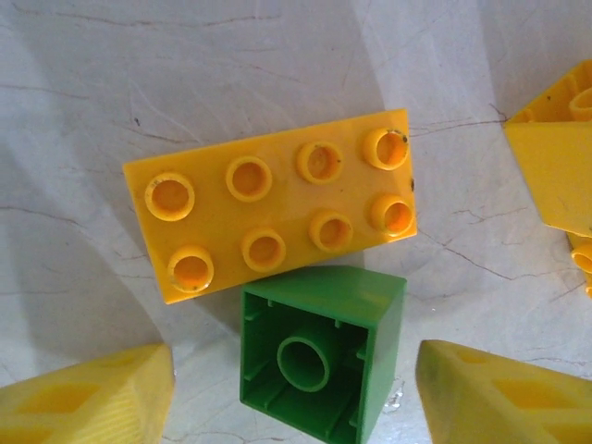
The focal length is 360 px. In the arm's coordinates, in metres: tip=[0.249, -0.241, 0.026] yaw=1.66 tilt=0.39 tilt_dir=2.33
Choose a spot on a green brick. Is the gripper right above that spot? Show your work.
Green brick: pixel (324, 356)
Spot straight below the gripper: (293, 360)
Error right in the image ≈ 0.002 m
Error up in the image ≈ 0.010 m
Image right, in the arm's axes = (cos(yaw), sin(yaw)) = (cos(1.66), sin(1.66)) = (-0.089, 0.996)
Image up, in the arm's axes = (-sin(yaw), cos(yaw)) = (-0.996, -0.089)
Move = error right × image right + error up × image up = 0.002 × (-0.089, 0.996) + 0.010 × (-0.996, -0.089) = (-0.010, 0.001) m
Goal = tip + move = (0.249, -0.241) + (-0.010, 0.001) = (0.239, -0.240) m
Distance to move = √((-0.010)² + 0.001²) = 0.010 m
Lined up (within 0.02 m)? 0.010 < 0.02, so yes
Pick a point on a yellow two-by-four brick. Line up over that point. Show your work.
Yellow two-by-four brick: pixel (273, 208)
Spot straight below the gripper: (293, 360)
Error right in the image ≈ -0.005 m
Error up in the image ≈ 0.040 m
Image right, in the arm's axes = (cos(yaw), sin(yaw)) = (cos(1.66), sin(1.66)) = (-0.089, 0.996)
Image up, in the arm's axes = (-sin(yaw), cos(yaw)) = (-0.996, -0.089)
Move = error right × image right + error up × image up = -0.005 × (-0.089, 0.996) + 0.040 × (-0.996, -0.089) = (-0.039, -0.009) m
Goal = tip + move = (0.249, -0.241) + (-0.039, -0.009) = (0.210, -0.250) m
Distance to move = √((-0.039)² + (-0.009)²) = 0.040 m
Lined up to begin with (within 0.02 m)? 0.040 ≥ 0.02, so no
